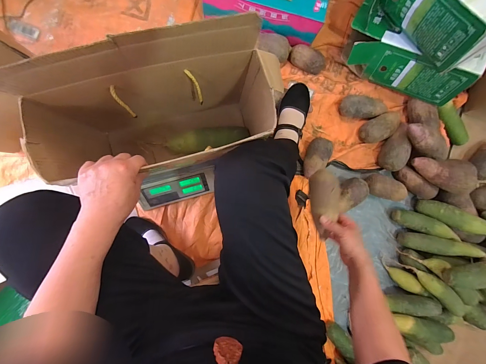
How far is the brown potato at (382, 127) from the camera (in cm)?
74.1
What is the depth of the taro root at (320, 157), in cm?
71.2
